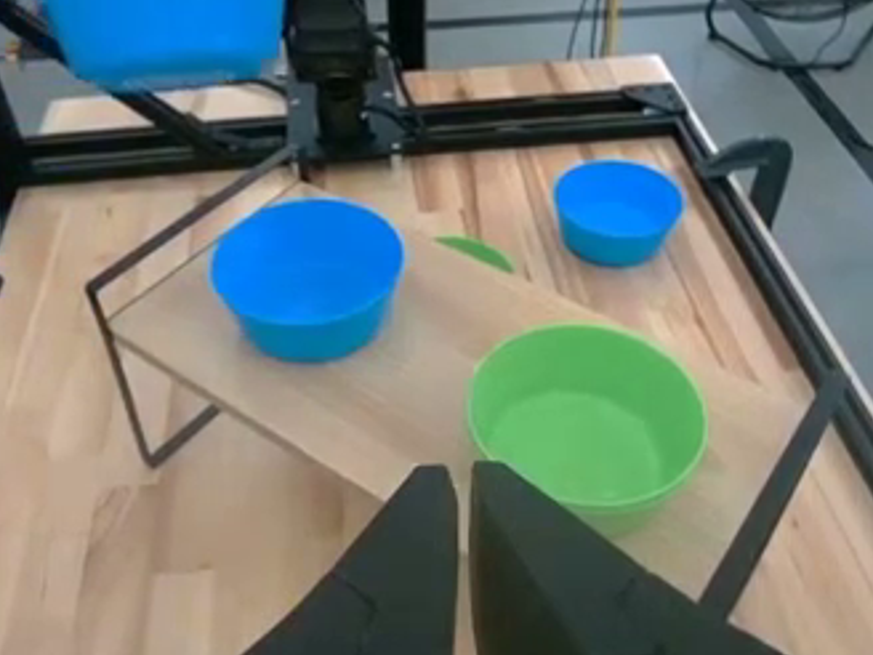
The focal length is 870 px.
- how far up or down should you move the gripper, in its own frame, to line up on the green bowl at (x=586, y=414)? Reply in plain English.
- Shift 14.3 cm down.
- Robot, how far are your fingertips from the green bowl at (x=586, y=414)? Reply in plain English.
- roughly 38.0 cm
